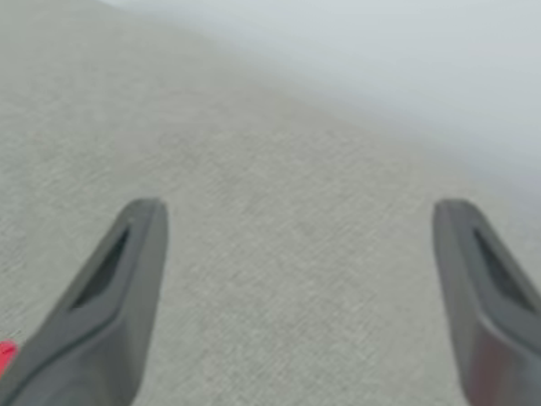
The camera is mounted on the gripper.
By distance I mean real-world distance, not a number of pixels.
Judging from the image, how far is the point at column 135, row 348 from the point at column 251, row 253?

27.0 cm.

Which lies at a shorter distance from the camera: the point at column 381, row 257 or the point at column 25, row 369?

The point at column 25, row 369.

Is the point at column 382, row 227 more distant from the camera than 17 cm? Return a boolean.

True

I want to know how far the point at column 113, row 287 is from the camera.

8.8 cm.

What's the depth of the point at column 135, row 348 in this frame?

8.9 cm.

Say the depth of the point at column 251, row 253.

35.8 cm.

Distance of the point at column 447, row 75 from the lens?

58.1 cm.

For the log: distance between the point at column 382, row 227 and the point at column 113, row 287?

30.5 cm.

